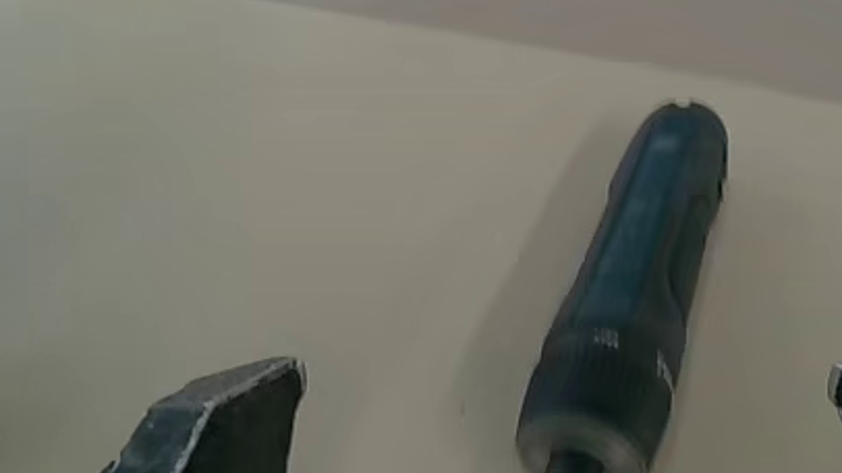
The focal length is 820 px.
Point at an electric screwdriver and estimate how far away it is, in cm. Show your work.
Pixel: (633, 297)
Edges: (525, 391), (663, 437)
Apparent span = √((663 − 525)² + (437 − 391)²) = 145 px
Physical span ≈ 3.5 cm
Distance from the camera = focal length × physical span ÷ apparent span = 820 × 3.5 ÷ 145 = 19.8 cm
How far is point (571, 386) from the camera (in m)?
0.186
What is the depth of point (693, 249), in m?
0.240
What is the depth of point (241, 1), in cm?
35.7
